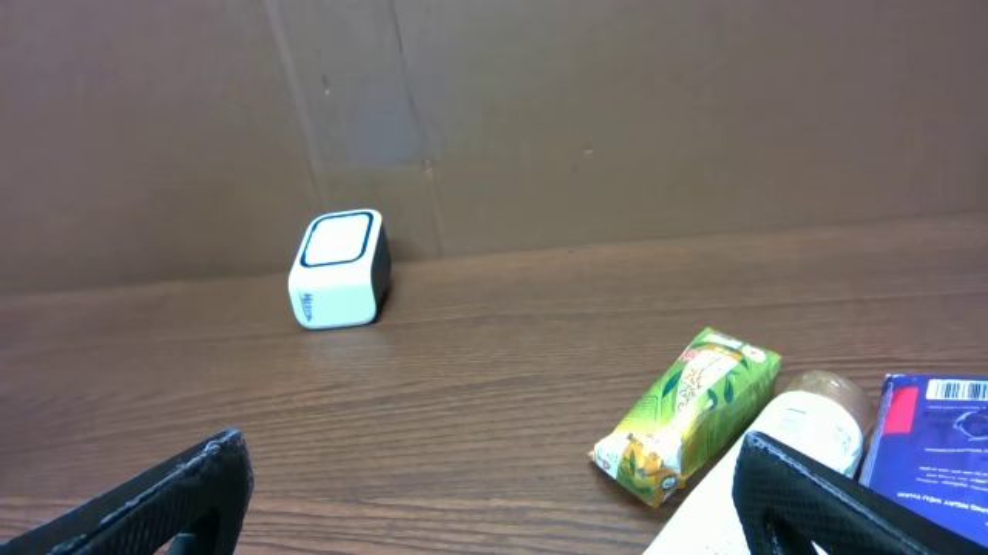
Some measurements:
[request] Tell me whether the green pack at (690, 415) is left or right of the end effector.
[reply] right
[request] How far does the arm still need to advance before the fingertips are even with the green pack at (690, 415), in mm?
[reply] Still 152 mm.
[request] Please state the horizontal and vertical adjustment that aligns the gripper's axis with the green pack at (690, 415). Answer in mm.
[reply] It's 112 mm to the right and 117 mm down in the gripper's frame.
